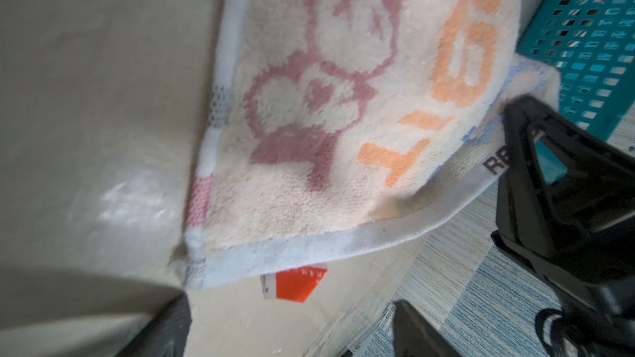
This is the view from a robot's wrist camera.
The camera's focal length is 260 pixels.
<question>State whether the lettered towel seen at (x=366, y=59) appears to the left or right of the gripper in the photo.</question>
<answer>right</answer>
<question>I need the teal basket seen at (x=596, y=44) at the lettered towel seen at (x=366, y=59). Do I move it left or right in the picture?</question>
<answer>left</answer>
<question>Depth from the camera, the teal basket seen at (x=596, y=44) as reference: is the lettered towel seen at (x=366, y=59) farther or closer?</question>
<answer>closer</answer>
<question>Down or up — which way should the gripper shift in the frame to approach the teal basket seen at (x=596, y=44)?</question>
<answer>up</answer>
